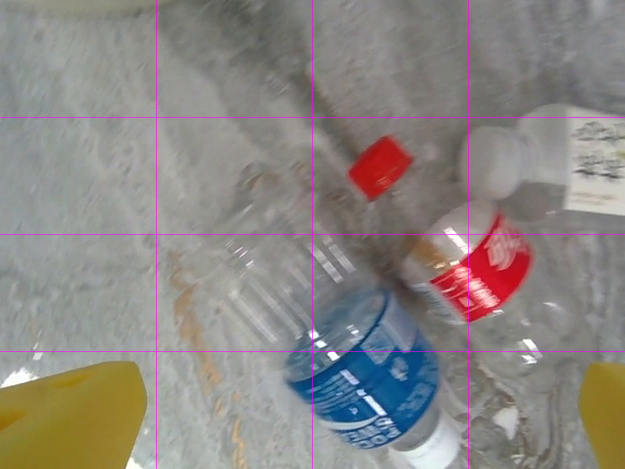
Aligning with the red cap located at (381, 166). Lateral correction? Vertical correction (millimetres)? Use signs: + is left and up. [-9, +7]
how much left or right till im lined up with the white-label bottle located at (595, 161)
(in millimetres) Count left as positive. -129
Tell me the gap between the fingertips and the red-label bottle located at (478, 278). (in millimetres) 124
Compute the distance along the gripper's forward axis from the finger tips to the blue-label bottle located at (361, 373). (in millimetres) 68
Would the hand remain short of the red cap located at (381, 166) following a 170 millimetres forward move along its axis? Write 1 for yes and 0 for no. 0
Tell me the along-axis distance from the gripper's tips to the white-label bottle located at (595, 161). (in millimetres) 162
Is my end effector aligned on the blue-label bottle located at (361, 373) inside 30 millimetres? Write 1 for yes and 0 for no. 0
